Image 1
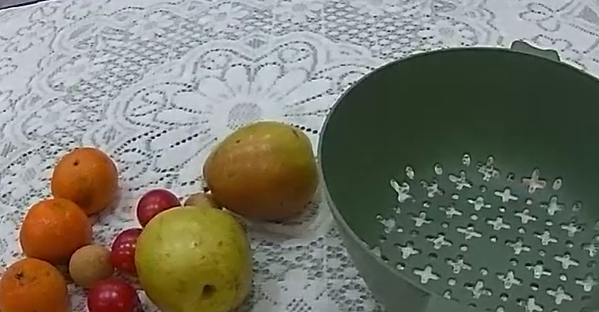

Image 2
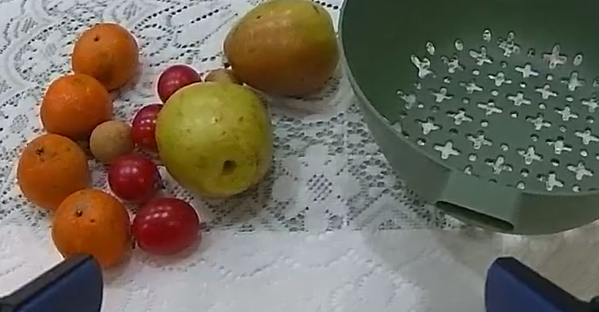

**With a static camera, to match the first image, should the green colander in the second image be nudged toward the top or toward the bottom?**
Toward the bottom

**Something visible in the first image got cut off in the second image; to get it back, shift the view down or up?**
Up

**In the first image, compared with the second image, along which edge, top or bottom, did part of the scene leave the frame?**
Bottom

